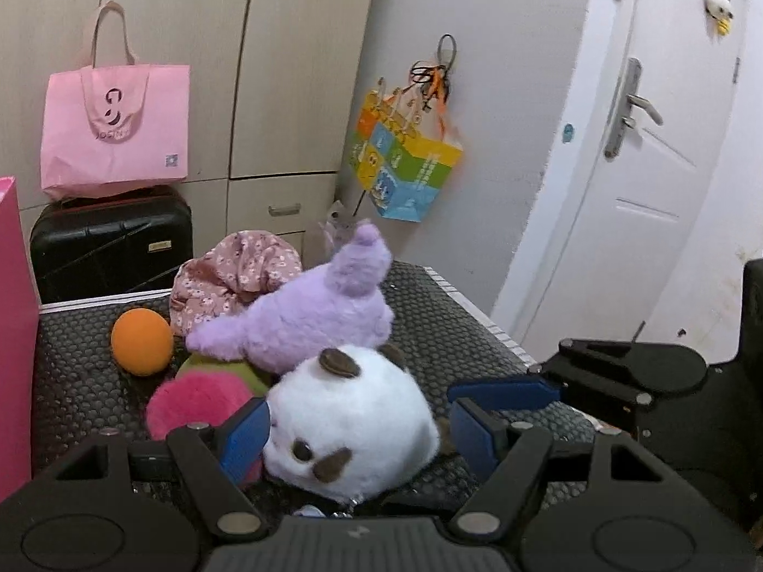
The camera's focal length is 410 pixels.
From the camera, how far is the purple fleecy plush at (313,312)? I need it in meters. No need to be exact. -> approximately 0.18m
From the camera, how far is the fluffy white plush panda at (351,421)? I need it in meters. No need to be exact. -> approximately 0.16m
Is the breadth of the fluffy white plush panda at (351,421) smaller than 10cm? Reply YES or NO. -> YES
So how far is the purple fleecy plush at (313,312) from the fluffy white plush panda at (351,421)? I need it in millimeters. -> approximately 51mm
